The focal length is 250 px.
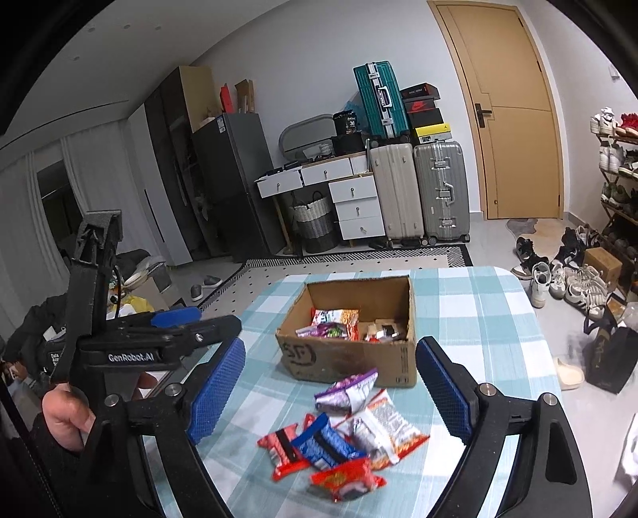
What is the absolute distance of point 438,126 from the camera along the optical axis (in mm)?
1527

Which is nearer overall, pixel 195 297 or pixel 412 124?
pixel 412 124

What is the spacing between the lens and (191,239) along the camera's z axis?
298.1 cm

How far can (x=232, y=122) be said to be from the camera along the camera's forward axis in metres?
1.928

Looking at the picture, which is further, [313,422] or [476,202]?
[476,202]

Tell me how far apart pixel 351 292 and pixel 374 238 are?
1787mm

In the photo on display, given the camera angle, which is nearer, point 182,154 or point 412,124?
point 412,124

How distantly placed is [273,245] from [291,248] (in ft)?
0.667

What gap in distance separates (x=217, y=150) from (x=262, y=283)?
1.449 metres

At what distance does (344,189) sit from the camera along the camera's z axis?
1951 mm

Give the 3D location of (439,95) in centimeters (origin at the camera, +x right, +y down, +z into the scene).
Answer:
(100.1, -164.4, 163.2)

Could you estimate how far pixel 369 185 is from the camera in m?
1.864

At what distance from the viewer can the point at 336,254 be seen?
7.500ft

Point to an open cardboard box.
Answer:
(347,362)

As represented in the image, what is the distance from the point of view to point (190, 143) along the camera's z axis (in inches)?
86.86

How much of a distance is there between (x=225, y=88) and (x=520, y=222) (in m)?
3.477

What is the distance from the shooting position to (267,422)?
35.2cm

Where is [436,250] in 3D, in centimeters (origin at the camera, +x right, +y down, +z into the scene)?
(85.5, -19.9, 185.3)
